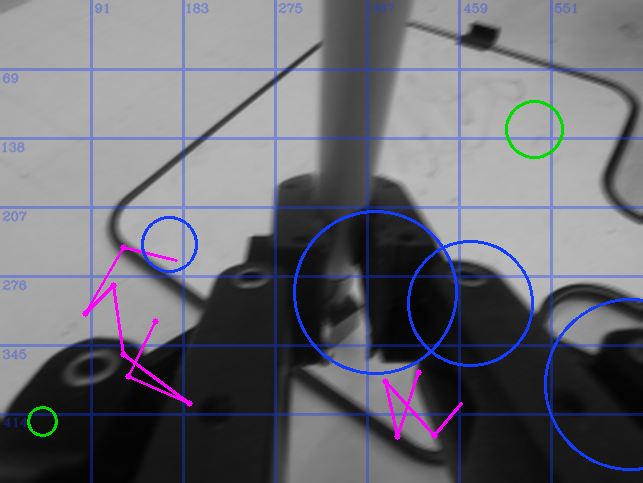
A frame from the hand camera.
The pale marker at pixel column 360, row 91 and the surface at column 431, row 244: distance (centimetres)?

Approximately 3.1 cm.

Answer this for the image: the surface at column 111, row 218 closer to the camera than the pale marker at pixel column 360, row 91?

No.

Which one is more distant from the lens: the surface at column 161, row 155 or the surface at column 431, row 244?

The surface at column 161, row 155.

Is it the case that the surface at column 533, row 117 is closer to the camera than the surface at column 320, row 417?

No.

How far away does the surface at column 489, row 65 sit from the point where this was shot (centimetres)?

Approximately 23.2 cm.

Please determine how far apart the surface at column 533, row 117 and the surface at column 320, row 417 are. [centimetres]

Approximately 16.7 cm.

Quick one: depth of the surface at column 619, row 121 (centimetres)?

Approximately 20.4 cm.

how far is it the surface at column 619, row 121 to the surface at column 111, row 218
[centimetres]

Approximately 23.1 cm.

